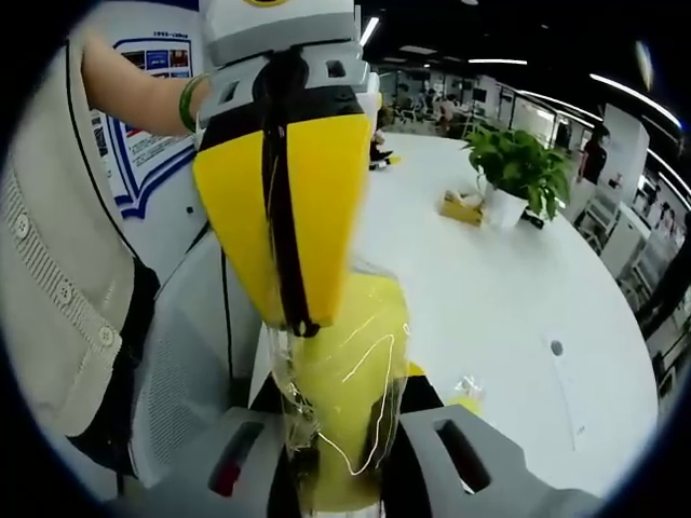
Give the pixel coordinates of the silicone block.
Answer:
[348, 367]

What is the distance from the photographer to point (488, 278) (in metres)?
0.457

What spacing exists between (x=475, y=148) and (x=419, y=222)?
30.4 cm

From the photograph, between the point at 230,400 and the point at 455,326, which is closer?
the point at 230,400

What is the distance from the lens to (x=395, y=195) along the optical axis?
742 millimetres

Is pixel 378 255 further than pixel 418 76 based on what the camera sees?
No

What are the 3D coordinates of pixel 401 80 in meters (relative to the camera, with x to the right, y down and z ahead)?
(1.320, -4.257, 4.250)

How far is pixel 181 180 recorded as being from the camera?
4.729 feet

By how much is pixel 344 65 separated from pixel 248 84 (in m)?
0.039

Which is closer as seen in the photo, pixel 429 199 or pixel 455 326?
pixel 455 326

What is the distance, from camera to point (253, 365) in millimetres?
350

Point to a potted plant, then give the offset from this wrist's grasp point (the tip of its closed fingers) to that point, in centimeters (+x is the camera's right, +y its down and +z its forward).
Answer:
(519, 173), offset (44.3, -27.0, 31.6)

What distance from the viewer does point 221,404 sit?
0.268 meters

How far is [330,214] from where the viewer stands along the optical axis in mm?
44

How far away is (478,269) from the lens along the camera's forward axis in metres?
0.481

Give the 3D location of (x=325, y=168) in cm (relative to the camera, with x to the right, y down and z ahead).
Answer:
(-0.5, -1.8, 4.6)

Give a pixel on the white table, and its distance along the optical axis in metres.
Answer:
(496, 291), 0.427 metres

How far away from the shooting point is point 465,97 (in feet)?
13.081

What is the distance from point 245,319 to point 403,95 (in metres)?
5.976

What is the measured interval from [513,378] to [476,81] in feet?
20.251
